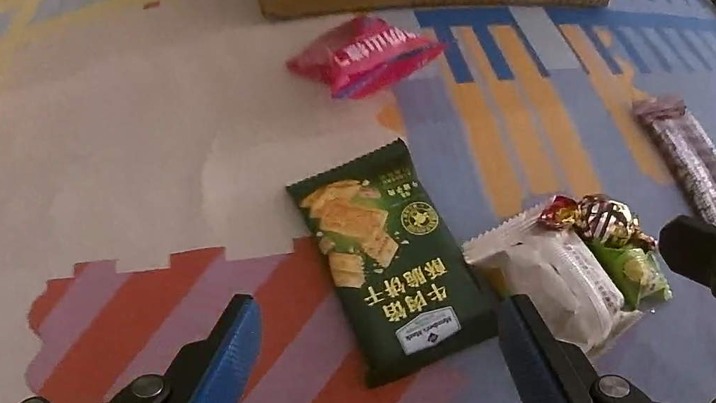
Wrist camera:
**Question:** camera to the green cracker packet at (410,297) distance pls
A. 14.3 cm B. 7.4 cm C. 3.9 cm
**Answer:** A.

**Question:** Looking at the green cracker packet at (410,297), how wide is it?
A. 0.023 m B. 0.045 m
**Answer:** B.

